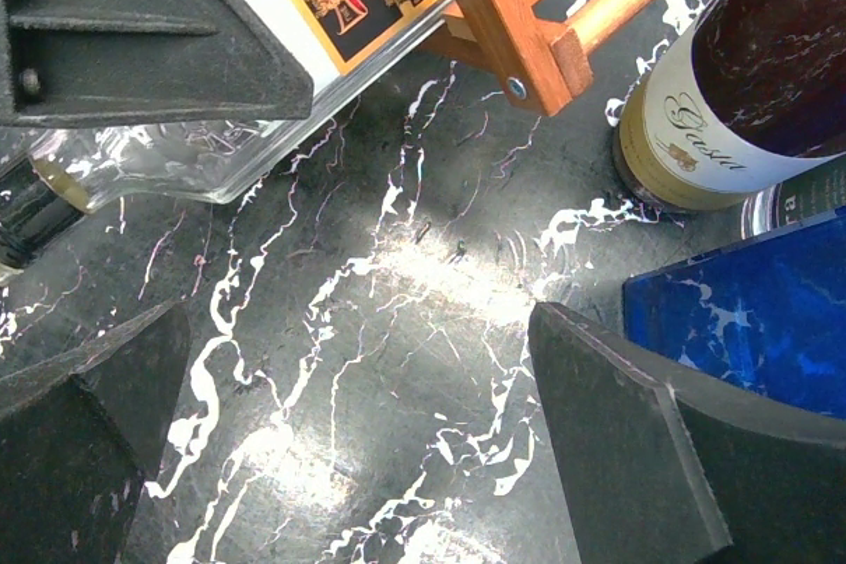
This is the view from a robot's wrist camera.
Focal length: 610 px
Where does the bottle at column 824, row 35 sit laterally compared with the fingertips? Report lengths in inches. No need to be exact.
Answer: 5 inches to the right
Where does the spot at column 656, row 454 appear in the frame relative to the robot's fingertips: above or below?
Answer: below
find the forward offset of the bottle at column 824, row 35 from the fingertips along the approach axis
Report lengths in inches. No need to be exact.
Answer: 3 inches
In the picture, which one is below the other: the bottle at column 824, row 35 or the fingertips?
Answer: the fingertips
